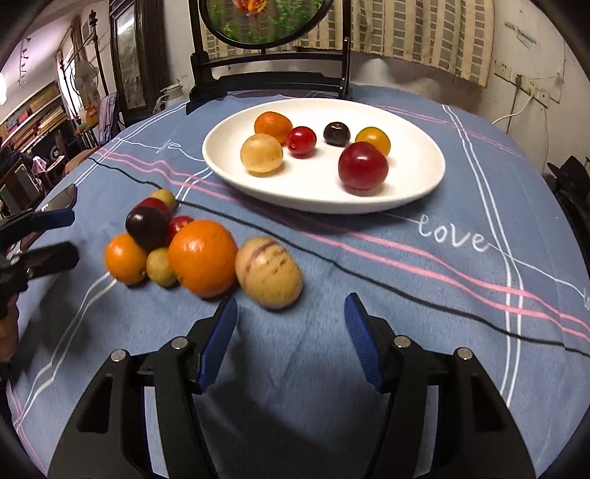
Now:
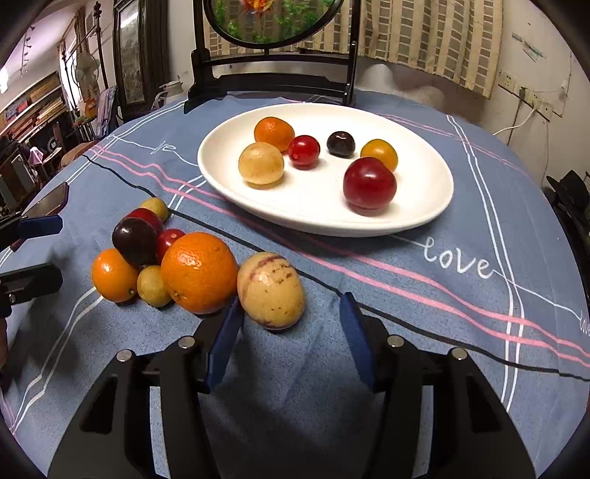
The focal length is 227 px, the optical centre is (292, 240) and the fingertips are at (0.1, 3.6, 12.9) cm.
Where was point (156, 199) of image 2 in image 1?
[165, 190]
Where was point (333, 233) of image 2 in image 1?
[330, 211]
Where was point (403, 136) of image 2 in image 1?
[395, 123]
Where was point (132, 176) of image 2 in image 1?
[139, 173]
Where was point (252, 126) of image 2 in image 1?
[252, 121]
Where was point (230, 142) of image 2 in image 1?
[232, 135]
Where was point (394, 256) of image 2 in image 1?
[389, 232]
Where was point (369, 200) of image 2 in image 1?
[363, 181]
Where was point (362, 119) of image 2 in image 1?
[356, 110]
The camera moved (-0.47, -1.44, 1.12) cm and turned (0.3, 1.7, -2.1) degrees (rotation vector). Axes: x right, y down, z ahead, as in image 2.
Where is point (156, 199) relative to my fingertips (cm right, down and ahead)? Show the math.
Match in image 1: (165, 190)
Lens distortion: too large to triangulate
Depth by eye: about 17.1 cm
Right of the camera: about -11.9 cm
Down from the camera: about -3.6 cm
From the fingertips = (right, down, depth) - fingertips = (-11.9, -3.6, 17.1) - (0.1, 3.6, 12.9) = (-12.0, -7.2, 4.2) cm
Between the fingers? no
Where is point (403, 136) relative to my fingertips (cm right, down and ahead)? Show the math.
Match in image 1: (395, 123)
Lens distortion: too large to triangulate
Depth by eye: about 24.2 cm
Right of the camera: about 14.1 cm
Down from the camera: about -13.3 cm
From the fingertips = (right, down, depth) - fingertips = (14.1, -13.3, 24.2) - (0.1, 3.6, 12.9) = (14.0, -16.9, 11.3) cm
Between the fingers? no
